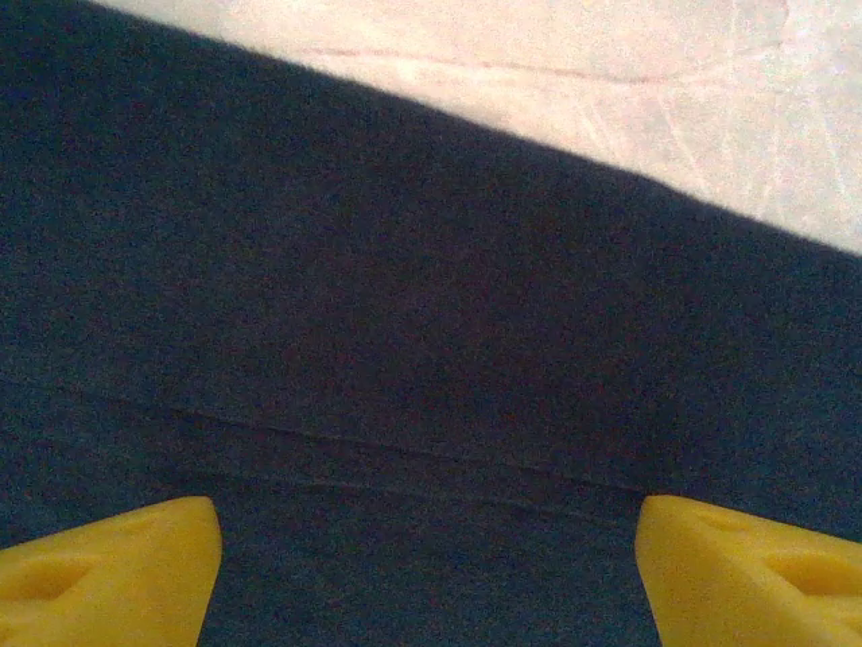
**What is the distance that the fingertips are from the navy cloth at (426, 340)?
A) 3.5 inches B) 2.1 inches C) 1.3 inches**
C)

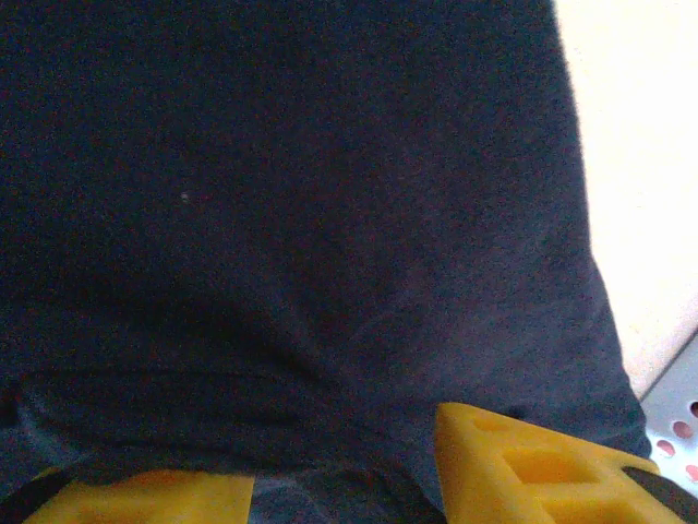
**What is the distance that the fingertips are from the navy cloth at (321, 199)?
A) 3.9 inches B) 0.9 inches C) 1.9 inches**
C)

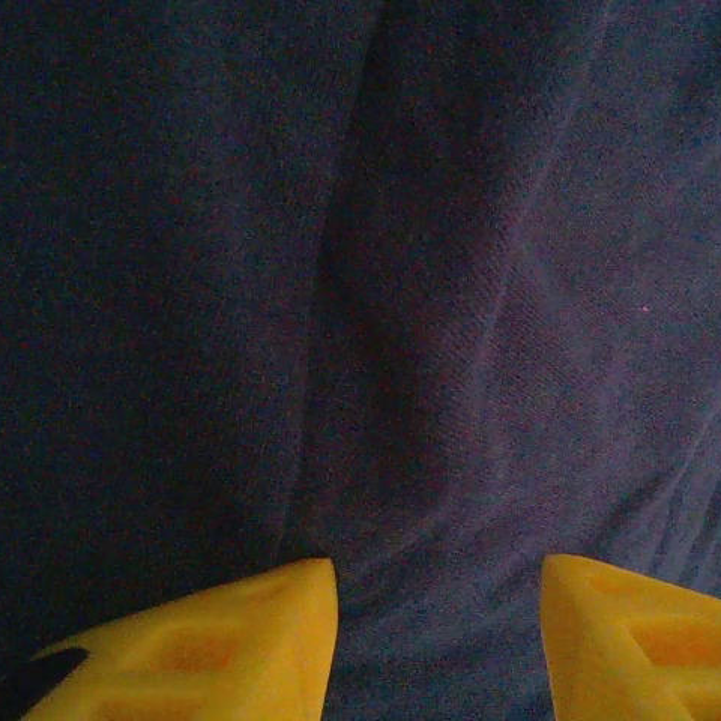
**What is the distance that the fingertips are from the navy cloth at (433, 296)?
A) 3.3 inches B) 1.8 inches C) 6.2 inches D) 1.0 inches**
B)

